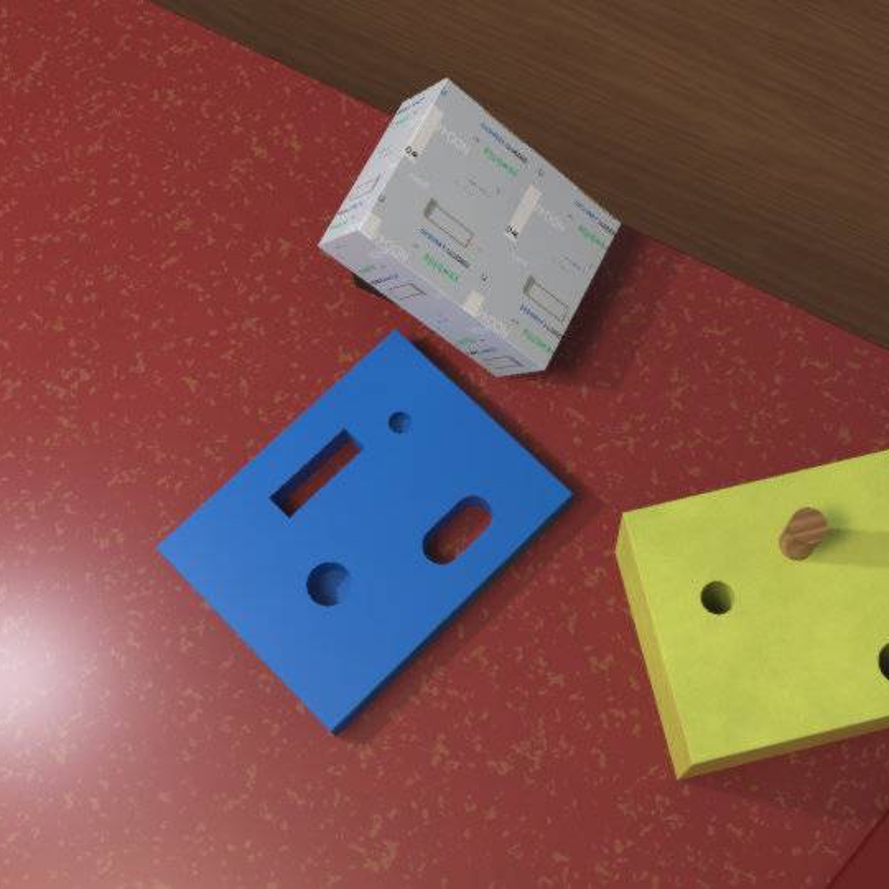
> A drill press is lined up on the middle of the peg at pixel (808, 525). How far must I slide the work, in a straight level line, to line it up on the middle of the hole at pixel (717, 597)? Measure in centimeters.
4
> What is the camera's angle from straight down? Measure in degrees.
20
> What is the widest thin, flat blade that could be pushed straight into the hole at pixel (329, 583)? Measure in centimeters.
2
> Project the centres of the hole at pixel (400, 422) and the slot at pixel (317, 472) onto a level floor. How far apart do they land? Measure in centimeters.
5
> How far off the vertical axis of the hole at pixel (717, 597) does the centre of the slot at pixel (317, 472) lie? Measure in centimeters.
20
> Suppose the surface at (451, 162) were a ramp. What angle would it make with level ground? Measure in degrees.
36
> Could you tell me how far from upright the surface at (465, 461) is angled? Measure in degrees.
90
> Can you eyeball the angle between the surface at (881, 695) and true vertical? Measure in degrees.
90
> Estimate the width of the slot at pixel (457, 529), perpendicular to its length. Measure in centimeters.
2
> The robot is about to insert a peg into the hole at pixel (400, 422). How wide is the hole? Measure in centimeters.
1
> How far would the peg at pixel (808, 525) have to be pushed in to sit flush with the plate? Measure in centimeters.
3
